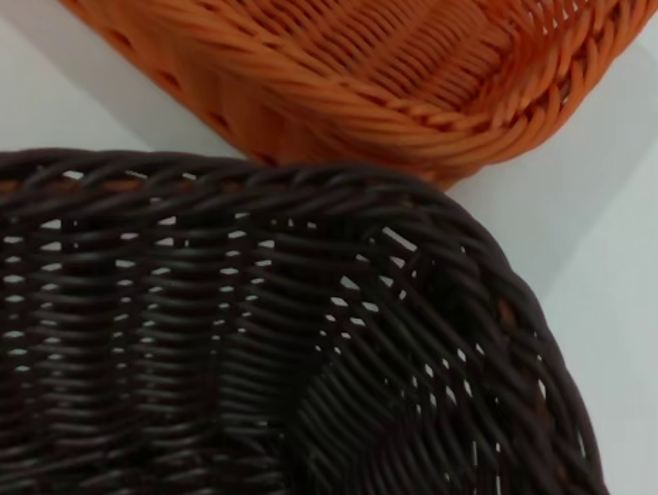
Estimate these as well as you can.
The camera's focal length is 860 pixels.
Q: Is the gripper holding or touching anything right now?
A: No gripper is visible in the picture, so nothing can be seen being held or touched.
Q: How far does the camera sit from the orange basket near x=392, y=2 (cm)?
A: 34.6 cm or so.
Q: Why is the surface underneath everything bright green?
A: It's whitish, not green.
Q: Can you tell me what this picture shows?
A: It shows parts of two woven baskets, one dark brown and one orange, close together on a plain pale surface.
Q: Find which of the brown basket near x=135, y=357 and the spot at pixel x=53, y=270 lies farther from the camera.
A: The brown basket near x=135, y=357, by depth.
